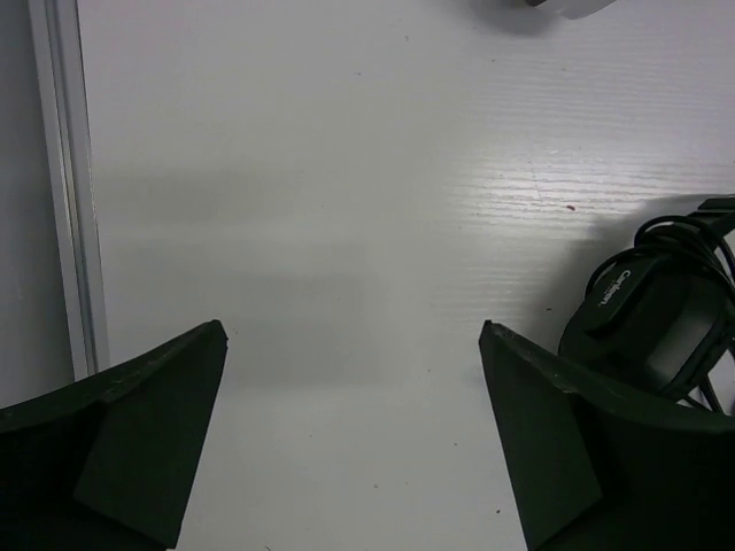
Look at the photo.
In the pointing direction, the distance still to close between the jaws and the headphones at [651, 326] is 31mm.
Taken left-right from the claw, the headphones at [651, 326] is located 136mm to the right.
